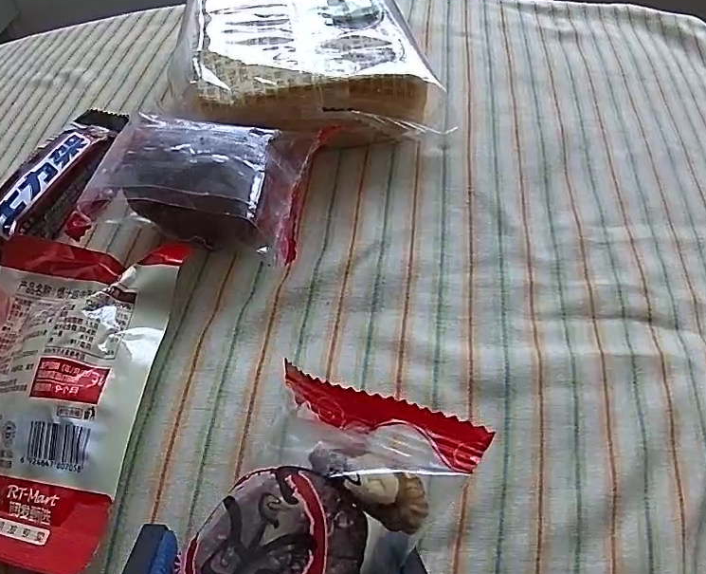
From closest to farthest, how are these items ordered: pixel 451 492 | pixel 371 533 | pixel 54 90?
1. pixel 371 533
2. pixel 451 492
3. pixel 54 90

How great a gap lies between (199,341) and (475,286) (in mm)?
80

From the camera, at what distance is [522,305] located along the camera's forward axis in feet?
0.531

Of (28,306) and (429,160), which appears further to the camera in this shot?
(429,160)

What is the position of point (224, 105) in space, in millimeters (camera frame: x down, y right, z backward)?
(-62, -41, -187)

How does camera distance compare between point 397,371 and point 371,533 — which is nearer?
point 371,533

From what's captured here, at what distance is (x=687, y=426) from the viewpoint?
5.20 inches

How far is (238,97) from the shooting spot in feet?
0.607

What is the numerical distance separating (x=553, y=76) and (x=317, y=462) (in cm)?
20.6

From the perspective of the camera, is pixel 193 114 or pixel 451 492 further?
pixel 193 114

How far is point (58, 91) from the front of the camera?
258mm

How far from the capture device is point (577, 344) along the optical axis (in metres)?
0.152

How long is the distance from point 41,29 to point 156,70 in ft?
2.138

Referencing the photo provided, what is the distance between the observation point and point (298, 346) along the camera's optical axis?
156 millimetres

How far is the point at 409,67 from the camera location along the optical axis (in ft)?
0.625

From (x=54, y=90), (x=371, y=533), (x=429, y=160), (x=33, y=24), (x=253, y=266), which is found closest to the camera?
(x=371, y=533)

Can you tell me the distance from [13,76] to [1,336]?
20.4 centimetres

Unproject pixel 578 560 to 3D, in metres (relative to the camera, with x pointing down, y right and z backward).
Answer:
(0.058, 0.053, -0.114)

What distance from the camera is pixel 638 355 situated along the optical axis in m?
0.148

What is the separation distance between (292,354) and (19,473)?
0.259 ft

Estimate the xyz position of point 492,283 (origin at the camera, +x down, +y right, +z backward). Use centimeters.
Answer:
(-0.2, 4.1, -16.7)

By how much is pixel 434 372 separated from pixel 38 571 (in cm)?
10.9

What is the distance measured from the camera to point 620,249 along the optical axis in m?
0.174
